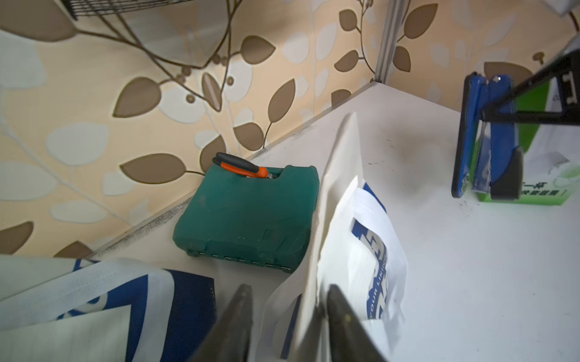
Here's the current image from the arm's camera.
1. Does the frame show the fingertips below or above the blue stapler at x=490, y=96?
below
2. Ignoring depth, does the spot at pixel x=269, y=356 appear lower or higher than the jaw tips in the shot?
lower
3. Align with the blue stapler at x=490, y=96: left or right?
right
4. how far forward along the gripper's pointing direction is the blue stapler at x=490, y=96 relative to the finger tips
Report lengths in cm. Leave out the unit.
21.0
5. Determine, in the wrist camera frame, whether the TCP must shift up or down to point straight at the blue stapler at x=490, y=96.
up
